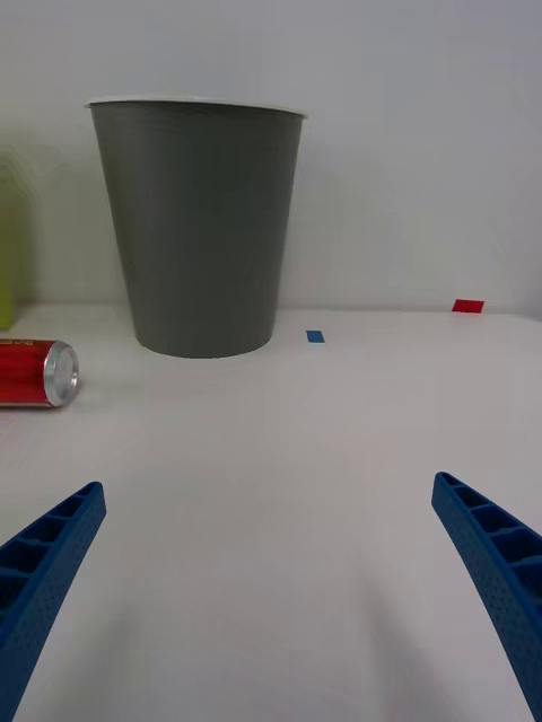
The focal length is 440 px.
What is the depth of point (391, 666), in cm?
18.4
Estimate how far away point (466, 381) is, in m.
0.431
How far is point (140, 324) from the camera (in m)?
0.463
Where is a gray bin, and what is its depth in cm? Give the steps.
Pixel: (200, 219)
Edges: (188, 357), (196, 102)
Size in pixels = sqrt((196 - 188)**2 + (357 - 102)**2) = 255 px
Real size ~ 22.6 cm
Distance from the camera = focal length * real size / size in pixels = 440 * 22.6 / 255 = 39.0 cm
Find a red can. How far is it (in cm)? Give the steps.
Pixel: (23, 372)
Edges: (39, 341), (39, 405)
Size in pixels = 405 - 341 = 64 px
Real size ~ 4.9 cm
Distance from the camera = focal length * real size / size in pixels = 440 * 4.9 / 64 = 33.7 cm
